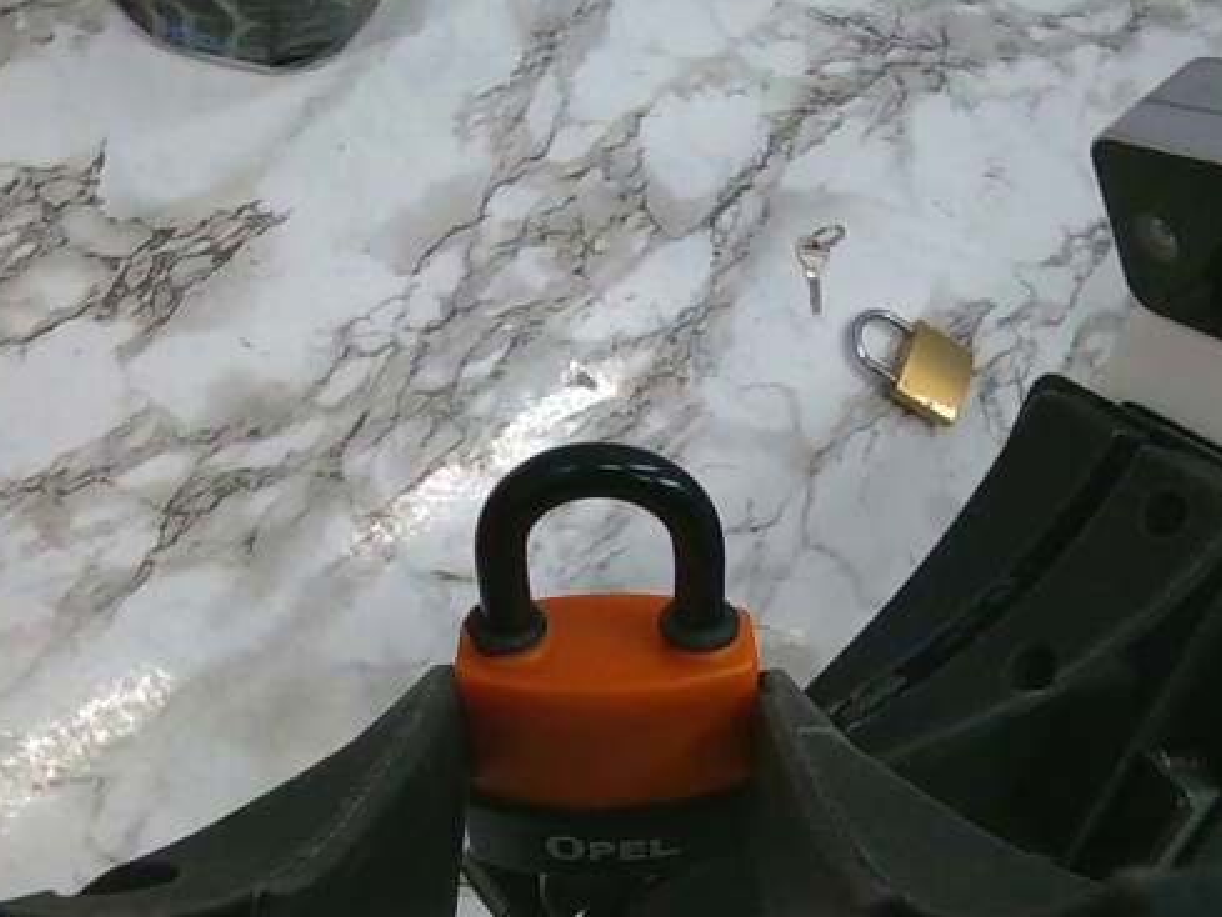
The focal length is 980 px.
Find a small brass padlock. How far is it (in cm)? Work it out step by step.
Location: (930, 376)
Endpoints: (849, 328), (964, 394)
Apparent span = √((964 - 849)² + (394 - 328)²) = 133 px
Physical span ≈ 5.8 cm
Distance from the camera = focal length · physical span / apparent span = 980 · 5.8 / 133 = 42.7 cm
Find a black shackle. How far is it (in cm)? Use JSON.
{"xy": [508, 620], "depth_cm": 13.2}
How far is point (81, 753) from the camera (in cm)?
28.8
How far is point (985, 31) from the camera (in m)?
0.479
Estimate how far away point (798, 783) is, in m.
0.101
